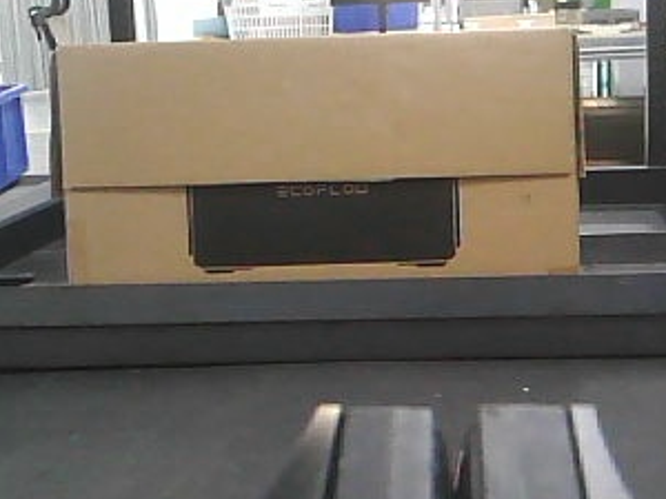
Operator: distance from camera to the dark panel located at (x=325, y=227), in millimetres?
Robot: 1002
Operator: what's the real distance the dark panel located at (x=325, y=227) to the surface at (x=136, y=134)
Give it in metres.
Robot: 0.190
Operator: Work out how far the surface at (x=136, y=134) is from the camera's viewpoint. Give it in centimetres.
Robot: 101.0
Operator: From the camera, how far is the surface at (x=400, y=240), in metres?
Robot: 0.994
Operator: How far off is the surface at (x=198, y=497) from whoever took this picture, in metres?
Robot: 0.786
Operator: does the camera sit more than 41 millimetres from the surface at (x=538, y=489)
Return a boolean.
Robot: true
